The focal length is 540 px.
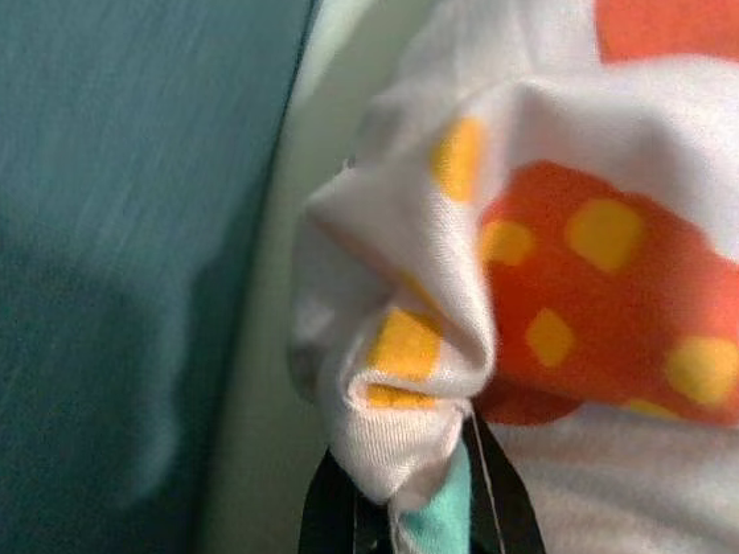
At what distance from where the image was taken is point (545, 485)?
9.6cm

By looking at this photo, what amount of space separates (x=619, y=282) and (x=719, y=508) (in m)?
0.051

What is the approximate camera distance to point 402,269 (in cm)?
6.9

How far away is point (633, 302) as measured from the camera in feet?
0.248

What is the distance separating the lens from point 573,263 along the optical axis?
65mm

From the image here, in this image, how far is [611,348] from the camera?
0.249ft

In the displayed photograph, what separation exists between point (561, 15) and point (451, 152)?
36 mm

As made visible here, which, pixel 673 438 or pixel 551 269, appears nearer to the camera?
pixel 551 269

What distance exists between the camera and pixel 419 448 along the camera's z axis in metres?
0.077

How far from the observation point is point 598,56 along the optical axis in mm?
75

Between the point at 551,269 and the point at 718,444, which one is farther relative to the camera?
the point at 718,444

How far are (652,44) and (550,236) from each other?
3.7 centimetres

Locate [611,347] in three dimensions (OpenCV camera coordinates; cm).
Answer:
(3.5, 1.0, 7.6)

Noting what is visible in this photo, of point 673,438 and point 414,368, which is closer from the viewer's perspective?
point 414,368

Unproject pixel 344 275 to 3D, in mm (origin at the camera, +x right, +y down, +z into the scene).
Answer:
(-4, 0, 79)

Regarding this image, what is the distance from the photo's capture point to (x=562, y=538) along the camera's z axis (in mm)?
94

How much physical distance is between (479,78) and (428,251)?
0.109ft

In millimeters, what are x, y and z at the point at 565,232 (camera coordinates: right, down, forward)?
(24, -5, 65)

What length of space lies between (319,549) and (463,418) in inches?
1.09

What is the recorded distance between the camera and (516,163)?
6.9 cm
